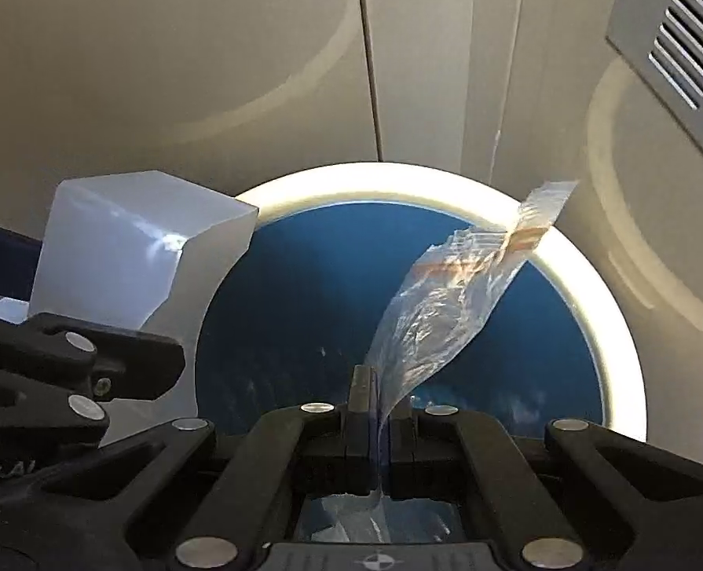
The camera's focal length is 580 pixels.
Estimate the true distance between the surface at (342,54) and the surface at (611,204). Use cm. 16.3
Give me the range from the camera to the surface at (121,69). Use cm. 25.0
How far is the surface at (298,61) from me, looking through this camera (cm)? 29.7
